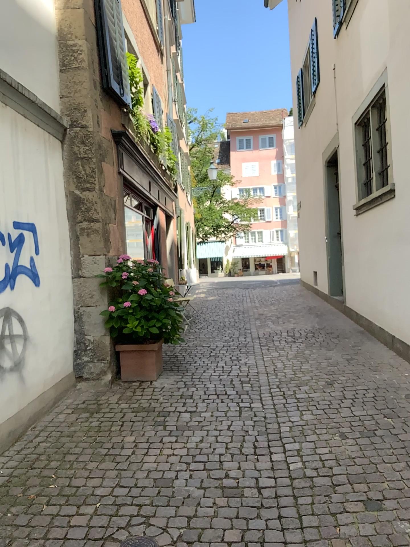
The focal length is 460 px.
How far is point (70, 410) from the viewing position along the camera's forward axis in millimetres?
3975

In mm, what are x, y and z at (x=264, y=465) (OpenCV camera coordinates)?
(376, 1237, 2922)

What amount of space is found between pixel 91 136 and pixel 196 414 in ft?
10.2

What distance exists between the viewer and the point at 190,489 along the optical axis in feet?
8.82

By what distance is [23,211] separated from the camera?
3701mm

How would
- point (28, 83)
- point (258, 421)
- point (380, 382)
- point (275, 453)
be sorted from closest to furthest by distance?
point (275, 453), point (258, 421), point (28, 83), point (380, 382)

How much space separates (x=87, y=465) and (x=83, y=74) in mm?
3795

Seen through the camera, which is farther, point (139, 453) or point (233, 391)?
point (233, 391)

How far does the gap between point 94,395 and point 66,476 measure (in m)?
1.50

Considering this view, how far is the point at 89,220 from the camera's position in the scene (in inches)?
188

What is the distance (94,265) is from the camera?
4762 mm

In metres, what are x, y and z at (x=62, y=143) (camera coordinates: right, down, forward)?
(-1.41, -1.26, 4.50)

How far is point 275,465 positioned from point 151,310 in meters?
2.35

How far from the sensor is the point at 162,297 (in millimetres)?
4941

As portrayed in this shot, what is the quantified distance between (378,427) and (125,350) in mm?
2528

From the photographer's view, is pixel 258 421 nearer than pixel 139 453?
No

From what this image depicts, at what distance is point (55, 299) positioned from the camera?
4242mm

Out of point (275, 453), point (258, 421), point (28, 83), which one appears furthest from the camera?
point (28, 83)

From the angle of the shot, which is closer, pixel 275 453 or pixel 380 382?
pixel 275 453

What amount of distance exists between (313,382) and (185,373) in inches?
53.2

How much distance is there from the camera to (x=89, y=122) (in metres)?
4.90

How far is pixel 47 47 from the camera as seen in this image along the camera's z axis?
14.4ft

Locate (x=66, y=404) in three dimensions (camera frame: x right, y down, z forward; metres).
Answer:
(-1.26, 1.19, 4.12)
